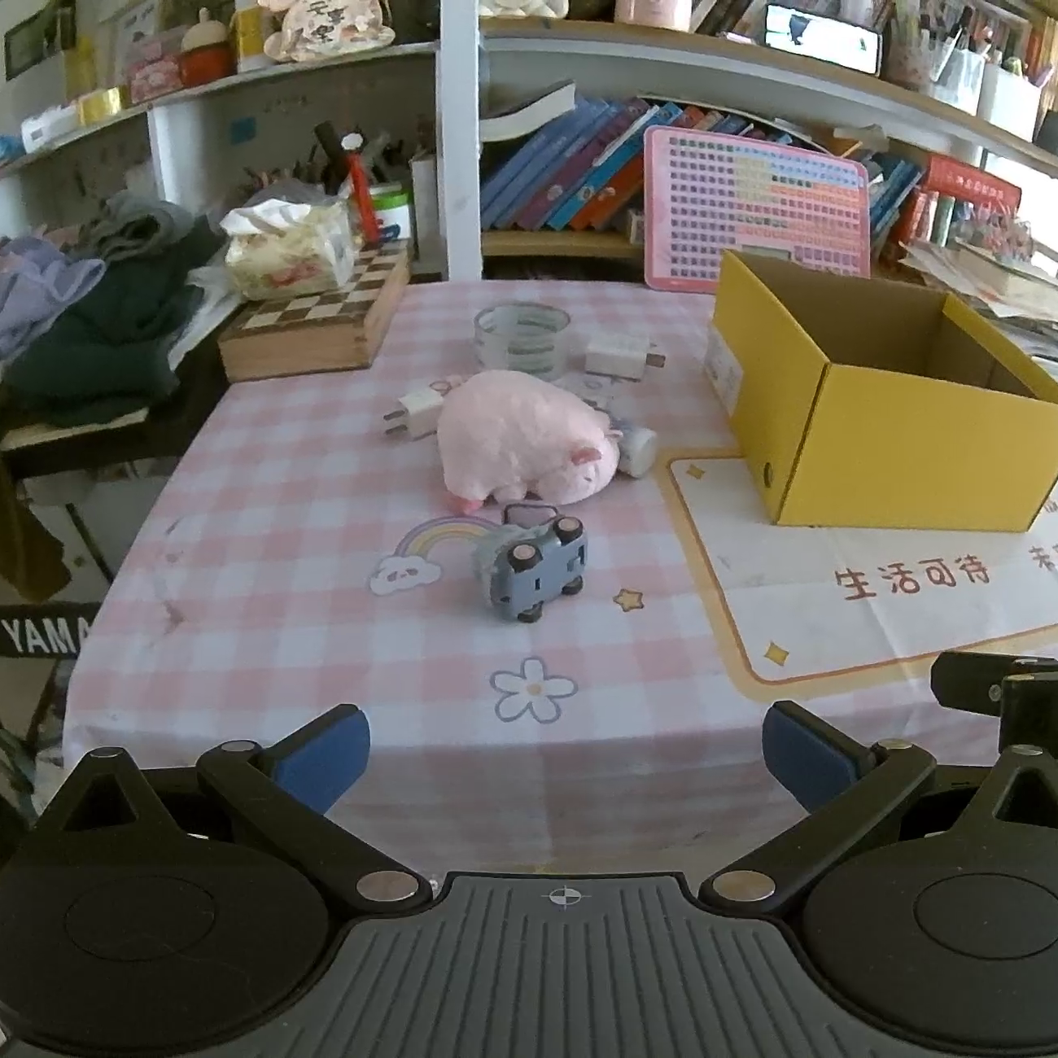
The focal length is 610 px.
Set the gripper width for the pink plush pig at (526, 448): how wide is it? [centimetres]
I'd put it at 7.3 cm.

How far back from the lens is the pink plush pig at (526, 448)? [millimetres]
That's 341 mm.

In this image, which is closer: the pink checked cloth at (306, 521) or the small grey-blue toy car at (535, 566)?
It's the small grey-blue toy car.

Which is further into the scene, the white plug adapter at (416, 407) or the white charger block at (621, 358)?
The white charger block.

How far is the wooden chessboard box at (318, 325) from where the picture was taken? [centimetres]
47.3 cm from the camera.

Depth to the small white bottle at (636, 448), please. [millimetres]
Maybe 382 mm.

